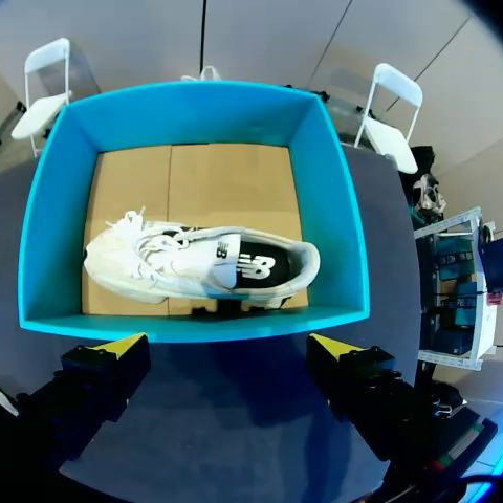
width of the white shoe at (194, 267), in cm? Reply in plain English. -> To fit around the white shoe at (194, 267), the fingers should spread 7.4 cm.
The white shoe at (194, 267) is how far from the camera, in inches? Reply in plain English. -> The white shoe at (194, 267) sits 8.5 in from the camera.
